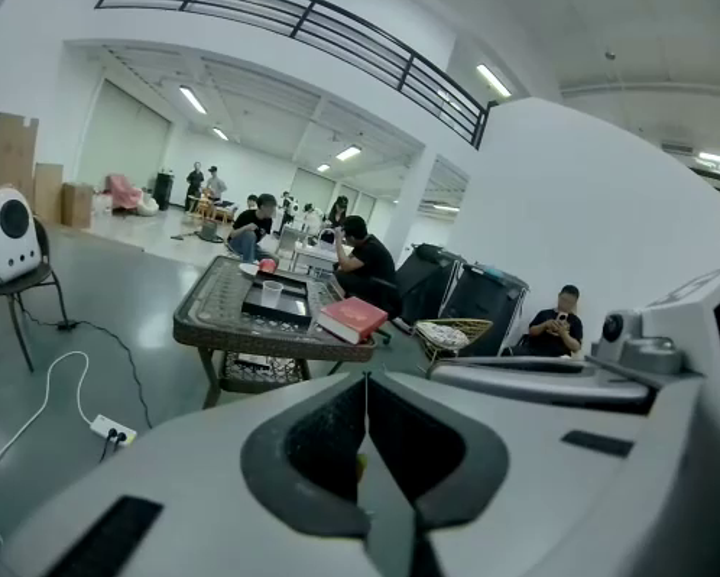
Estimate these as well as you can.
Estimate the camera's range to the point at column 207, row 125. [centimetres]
Around 371 cm
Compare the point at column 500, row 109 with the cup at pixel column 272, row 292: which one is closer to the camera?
The cup at pixel column 272, row 292
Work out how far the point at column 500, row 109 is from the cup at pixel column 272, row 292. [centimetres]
Around 417 cm
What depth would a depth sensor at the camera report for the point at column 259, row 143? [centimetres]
Around 411 cm
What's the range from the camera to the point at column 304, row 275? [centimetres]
Around 119 cm
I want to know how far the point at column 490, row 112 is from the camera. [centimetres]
Around 262 cm
